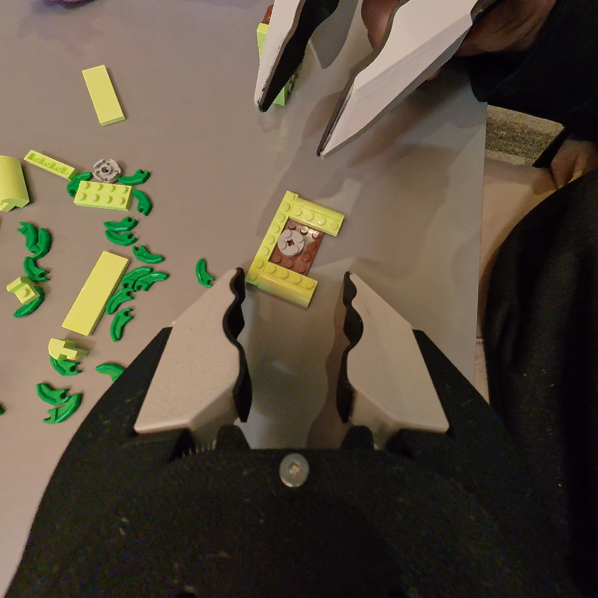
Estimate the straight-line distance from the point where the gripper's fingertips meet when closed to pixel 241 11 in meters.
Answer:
0.224

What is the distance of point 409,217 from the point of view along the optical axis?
165 millimetres

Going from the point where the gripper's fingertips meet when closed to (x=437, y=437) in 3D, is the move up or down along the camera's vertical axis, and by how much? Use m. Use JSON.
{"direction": "down", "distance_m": 0.047}

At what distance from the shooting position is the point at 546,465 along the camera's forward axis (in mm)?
126

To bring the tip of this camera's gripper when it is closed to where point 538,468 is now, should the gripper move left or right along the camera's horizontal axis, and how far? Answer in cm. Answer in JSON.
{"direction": "right", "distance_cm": 12.3}

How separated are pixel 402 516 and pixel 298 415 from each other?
98 mm

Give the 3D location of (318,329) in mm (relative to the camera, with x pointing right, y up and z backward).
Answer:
(11, -18, -147)

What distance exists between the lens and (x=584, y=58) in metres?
0.157

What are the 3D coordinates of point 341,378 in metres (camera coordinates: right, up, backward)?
(0.013, -0.025, -0.077)

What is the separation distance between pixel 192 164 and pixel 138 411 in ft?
0.528

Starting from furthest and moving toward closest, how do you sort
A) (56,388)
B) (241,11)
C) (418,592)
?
(241,11), (56,388), (418,592)

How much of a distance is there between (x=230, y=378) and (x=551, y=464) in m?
0.165

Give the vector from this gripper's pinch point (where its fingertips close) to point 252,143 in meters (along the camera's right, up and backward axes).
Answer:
(-0.032, 0.093, -0.021)

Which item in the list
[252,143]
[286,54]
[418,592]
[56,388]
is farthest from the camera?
[252,143]

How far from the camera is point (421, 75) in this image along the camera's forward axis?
0.317 ft

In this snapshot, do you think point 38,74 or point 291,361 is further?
point 38,74

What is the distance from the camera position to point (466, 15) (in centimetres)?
8.6

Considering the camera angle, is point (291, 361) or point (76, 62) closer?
point (291, 361)

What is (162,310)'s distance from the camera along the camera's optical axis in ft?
0.481

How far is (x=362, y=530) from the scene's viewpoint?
4.3 centimetres

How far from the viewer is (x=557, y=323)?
5.23 inches

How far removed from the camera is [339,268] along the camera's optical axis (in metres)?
0.156

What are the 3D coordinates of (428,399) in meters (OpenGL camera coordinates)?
(0.035, -0.027, -0.068)

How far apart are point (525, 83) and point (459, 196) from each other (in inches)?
3.86

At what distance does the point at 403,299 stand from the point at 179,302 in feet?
0.441

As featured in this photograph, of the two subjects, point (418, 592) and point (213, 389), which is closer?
point (418, 592)
